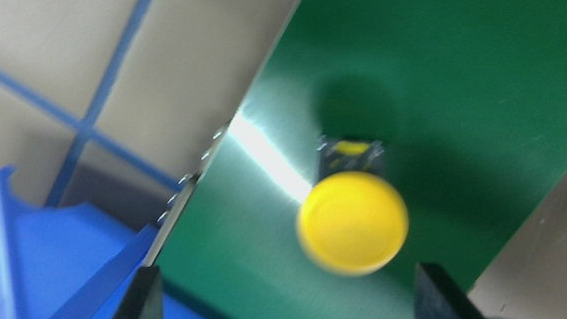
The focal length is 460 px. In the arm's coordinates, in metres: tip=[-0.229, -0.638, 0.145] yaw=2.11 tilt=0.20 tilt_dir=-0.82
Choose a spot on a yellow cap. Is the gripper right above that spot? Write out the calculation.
Yellow cap: pixel (352, 225)
Spot straight below the gripper: (306, 198)
Error right in the picture ≈ 0.024 m
Error up in the picture ≈ 0.004 m
Picture right, in the arm's axes = (cos(yaw), sin(yaw)) = (cos(2.11), sin(2.11)) = (-0.513, 0.858)
Picture up, in the arm's axes = (-sin(yaw), cos(yaw)) = (-0.858, -0.513)
Move = error right · picture right + error up · picture up = 0.024 · (-0.513, 0.858) + 0.004 · (-0.858, -0.513) = (-0.016, 0.019) m
Target = tip + move = (-0.229, -0.638) + (-0.016, 0.019) = (-0.245, -0.619) m
Length of the move = √((-0.016)² + 0.019²) = 0.025 m
Lined up (within 0.02 m)? 0.025 ≥ 0.02, so no
